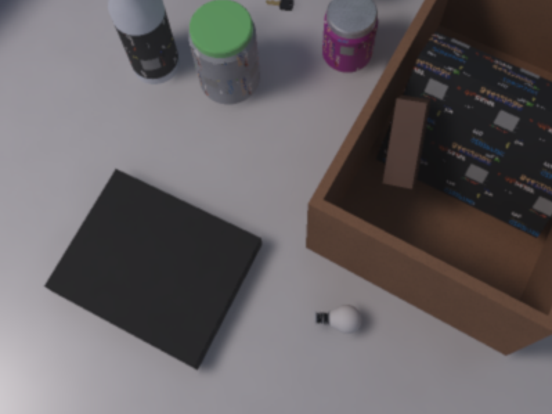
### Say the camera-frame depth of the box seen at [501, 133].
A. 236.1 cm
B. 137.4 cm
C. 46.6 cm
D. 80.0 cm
D

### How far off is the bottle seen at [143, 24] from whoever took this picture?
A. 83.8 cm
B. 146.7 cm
A

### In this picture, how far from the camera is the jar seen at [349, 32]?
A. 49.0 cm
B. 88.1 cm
B

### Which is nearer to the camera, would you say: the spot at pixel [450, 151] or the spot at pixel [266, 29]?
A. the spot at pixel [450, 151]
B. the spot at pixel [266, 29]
A

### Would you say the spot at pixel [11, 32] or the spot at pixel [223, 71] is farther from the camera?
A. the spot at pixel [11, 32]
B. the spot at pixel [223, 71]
A

